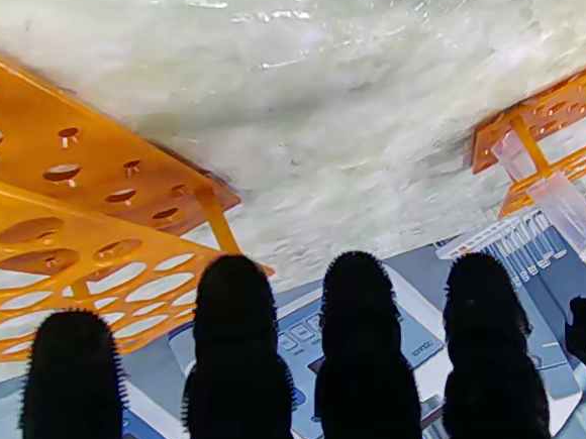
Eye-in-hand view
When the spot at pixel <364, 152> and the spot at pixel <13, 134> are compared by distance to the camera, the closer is the spot at pixel <13, 134>.
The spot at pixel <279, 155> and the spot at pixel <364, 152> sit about 0.070 meters from each other.
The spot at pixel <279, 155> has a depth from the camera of 0.305 meters.
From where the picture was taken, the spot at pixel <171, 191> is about 0.274 meters away.
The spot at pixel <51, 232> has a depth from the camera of 0.162 meters.
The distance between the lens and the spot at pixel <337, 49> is 0.238 meters.
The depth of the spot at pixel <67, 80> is 0.194 meters.
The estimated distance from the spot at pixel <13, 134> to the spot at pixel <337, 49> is 0.125 meters.
